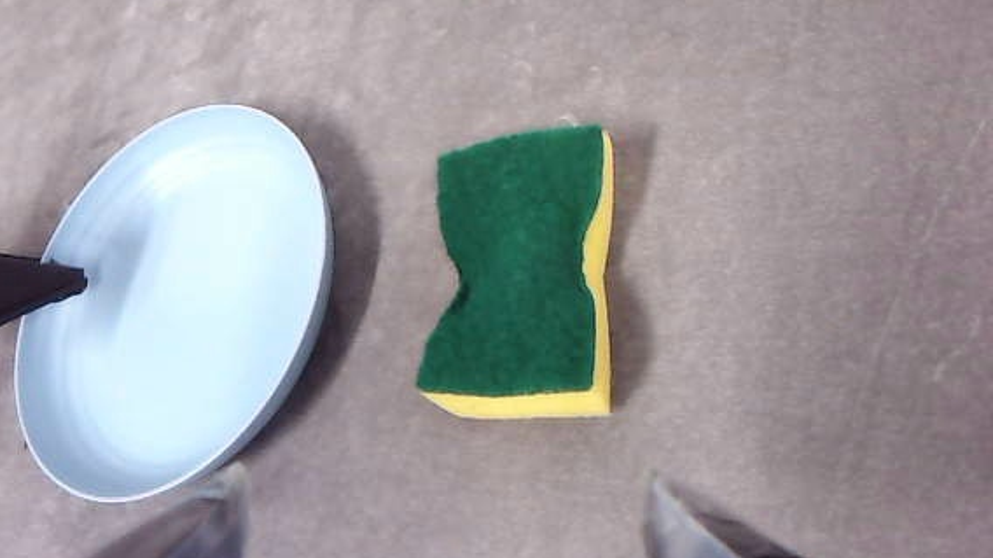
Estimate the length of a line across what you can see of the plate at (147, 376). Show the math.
Actual size ≈ 19.6 cm
Opposite edges: (112, 499), (242, 107)
Size in pixels = sqrt((242 - 112)^2 + (499 - 107)^2) = 413 px
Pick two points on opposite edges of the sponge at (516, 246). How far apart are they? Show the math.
Actual size ≈ 10.3 cm
Opposite edges: (513, 417), (518, 136)
Size in pixels = sqrt((518 - 513)^2 + (417 - 136)^2) = 281 px
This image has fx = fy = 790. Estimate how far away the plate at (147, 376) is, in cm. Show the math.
Depth = focal length * actual size / size in pixels = 790 * 19.6 / 413 = 37.5 cm
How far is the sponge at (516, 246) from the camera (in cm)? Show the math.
Depth = focal length * actual size / size in pixels = 790 * 10.3 / 281 = 29.0 cm
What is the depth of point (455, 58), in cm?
36.6
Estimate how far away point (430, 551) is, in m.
0.295
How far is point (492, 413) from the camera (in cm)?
28.2
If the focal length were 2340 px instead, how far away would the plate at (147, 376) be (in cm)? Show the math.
Depth = focal length * actual size / size in pixels = 2340 * 19.6 / 413 = 111.1 cm
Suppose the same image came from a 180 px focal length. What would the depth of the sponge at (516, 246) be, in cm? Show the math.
Depth = focal length * actual size / size in pixels = 180 * 10.3 / 281 = 6.6 cm
